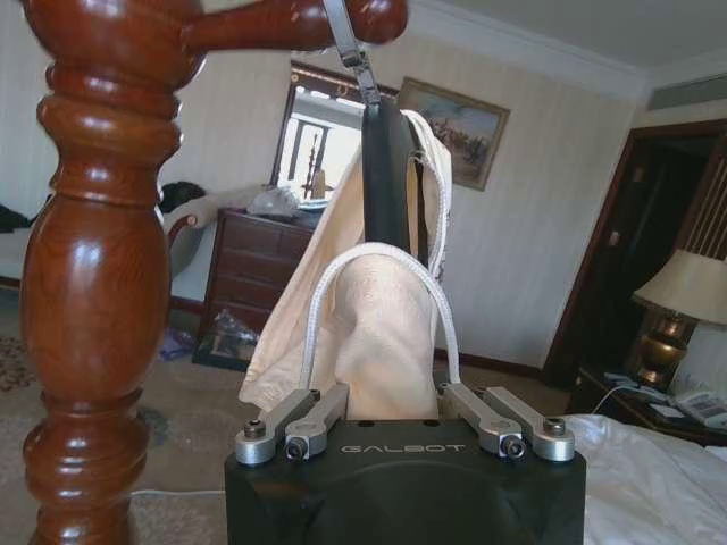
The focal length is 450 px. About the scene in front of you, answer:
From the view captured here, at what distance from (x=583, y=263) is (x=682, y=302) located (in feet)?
4.581

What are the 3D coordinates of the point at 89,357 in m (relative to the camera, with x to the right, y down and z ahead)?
(-0.163, 0.046, 0.261)

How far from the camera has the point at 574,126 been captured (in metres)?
3.335

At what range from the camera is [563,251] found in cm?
357.6

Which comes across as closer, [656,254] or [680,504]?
[680,504]

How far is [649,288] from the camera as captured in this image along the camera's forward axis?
7.717 ft

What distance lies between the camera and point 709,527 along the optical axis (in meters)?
1.162

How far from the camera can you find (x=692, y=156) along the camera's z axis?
10.115 feet

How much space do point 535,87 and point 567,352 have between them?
2.074m

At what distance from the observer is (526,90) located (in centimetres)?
323.4

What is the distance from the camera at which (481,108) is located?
3.230 m

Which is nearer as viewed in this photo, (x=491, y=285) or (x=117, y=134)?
(x=117, y=134)

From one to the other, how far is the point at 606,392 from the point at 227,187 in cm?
267.0

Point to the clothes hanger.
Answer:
[392,183]

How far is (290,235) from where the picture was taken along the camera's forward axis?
9.325ft

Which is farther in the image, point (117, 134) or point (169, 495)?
point (169, 495)

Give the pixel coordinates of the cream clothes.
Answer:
(386,329)

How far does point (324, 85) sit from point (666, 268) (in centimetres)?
235.7

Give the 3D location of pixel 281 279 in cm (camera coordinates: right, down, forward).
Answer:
(-54.5, 0.9, 288.9)
